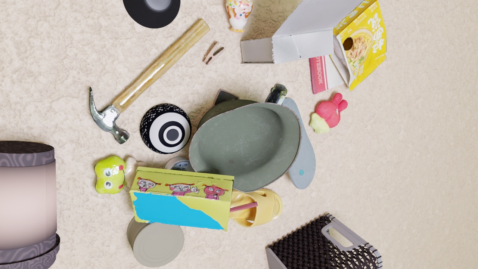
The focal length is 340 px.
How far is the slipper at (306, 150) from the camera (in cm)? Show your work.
Opposite edges: (292, 99), (299, 189)
Actual size across the line of sight ≈ 26.0 cm
Size in pixels = sqrt((299 - 292)^2 + (189 - 99)^2) = 90 px
Distance from the camera = focal length * actual size / size in pixels = 340 * 26.0 / 90 = 98.2 cm
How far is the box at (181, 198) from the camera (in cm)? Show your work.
Opposite edges: (129, 193), (230, 203)
Actual size across the line of sight ≈ 23.0 cm
Size in pixels = sqrt((230 - 129)^2 + (203 - 193)^2) = 101 px
Distance from the camera = focal length * actual size / size in pixels = 340 * 23.0 / 101 = 77.4 cm
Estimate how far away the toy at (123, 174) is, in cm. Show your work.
Opposite edges: (94, 165), (146, 165)
Actual size across the line of sight ≈ 11.9 cm
Size in pixels = 146 - 94 = 52 px
Distance from the camera = focal length * actual size / size in pixels = 340 * 11.9 / 52 = 77.8 cm
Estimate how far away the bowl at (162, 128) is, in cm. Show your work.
Opposite edges: (139, 128), (191, 128)
Actual size across the line of sight ≈ 12.0 cm
Size in pixels = 191 - 139 = 52 px
Distance from the camera = focal length * actual size / size in pixels = 340 * 12.0 / 52 = 78.5 cm
